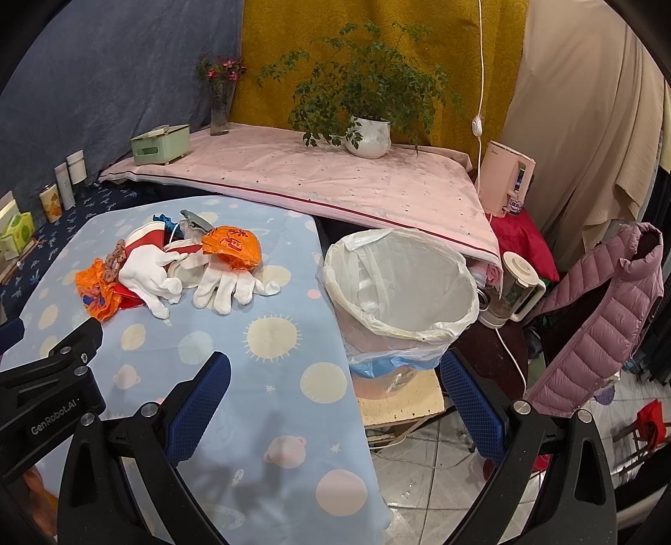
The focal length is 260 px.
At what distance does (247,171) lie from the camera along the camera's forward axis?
0.579 metres

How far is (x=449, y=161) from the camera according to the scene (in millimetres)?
889

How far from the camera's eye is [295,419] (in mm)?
230

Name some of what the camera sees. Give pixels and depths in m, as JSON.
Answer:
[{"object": "lined bin", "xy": [401, 289], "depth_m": 0.543}]

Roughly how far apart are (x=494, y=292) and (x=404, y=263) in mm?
379

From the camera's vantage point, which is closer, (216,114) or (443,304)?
(443,304)

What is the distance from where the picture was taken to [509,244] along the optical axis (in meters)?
0.713

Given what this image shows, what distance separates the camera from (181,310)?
1.013 ft

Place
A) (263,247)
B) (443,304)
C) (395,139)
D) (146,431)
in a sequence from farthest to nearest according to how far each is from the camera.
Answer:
(395,139) → (443,304) → (263,247) → (146,431)

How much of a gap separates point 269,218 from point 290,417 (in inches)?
15.44

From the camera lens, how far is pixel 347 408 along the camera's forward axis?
9.65 inches

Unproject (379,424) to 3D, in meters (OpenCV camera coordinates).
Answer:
(0.084, 0.286, 0.461)

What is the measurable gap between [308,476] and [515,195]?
89.7 centimetres

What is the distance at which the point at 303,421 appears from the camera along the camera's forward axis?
230mm

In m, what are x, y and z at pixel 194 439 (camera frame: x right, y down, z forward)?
(-0.050, 0.055, 0.068)

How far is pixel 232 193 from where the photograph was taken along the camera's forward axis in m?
0.554

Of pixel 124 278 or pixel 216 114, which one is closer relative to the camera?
pixel 124 278

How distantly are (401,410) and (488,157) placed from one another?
790mm
